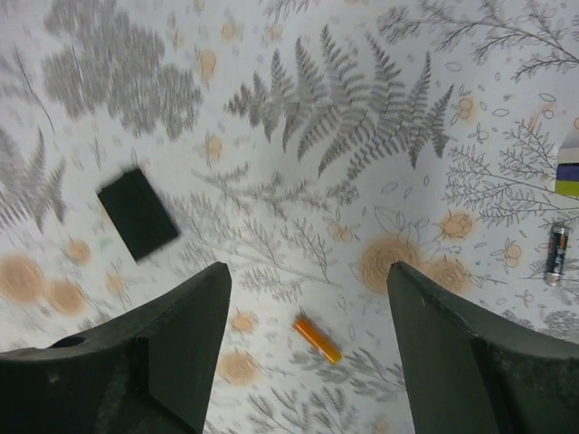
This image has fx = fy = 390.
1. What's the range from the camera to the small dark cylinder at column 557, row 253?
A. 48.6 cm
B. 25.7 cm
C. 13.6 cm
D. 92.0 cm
B.
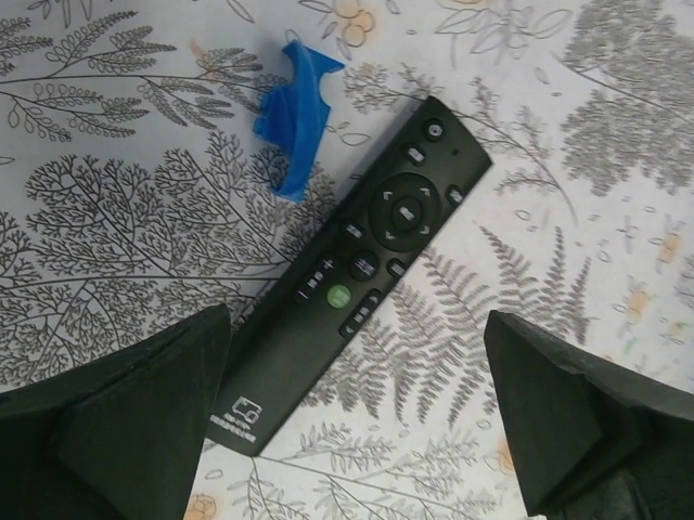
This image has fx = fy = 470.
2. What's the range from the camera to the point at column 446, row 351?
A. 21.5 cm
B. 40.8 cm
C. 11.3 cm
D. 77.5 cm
A.
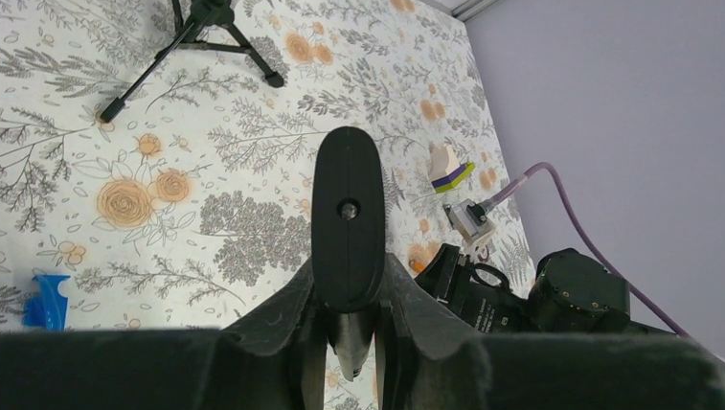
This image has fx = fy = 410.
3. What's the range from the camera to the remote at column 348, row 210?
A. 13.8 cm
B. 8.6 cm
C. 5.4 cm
B.
